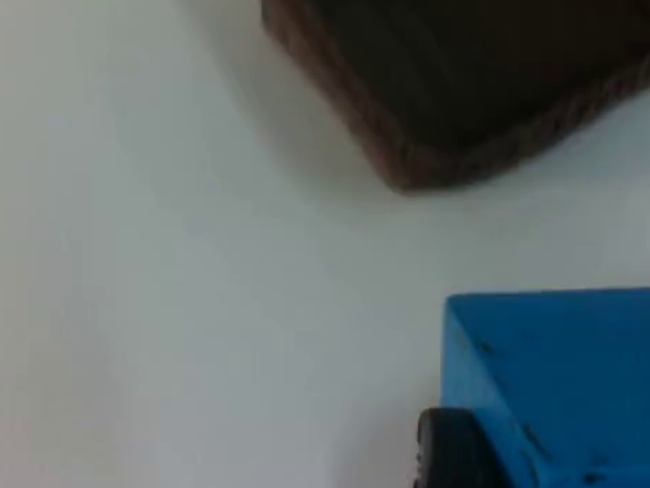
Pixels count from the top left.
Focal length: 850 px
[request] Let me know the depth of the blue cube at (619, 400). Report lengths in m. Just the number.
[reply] 0.099
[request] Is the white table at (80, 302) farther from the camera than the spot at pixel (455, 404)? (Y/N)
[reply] Y
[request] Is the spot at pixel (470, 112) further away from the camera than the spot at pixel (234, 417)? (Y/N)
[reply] Y
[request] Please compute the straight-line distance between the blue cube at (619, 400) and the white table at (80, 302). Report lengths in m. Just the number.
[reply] 0.331
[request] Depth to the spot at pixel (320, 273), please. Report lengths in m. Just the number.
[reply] 0.427
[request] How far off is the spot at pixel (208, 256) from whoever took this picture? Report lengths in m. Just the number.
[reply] 0.418
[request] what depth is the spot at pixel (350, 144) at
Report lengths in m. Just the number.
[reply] 0.461
